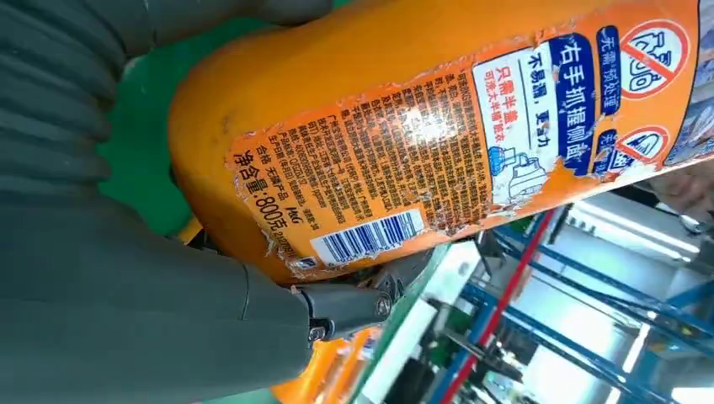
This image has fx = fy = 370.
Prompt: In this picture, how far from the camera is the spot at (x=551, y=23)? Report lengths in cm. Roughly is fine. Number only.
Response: 9

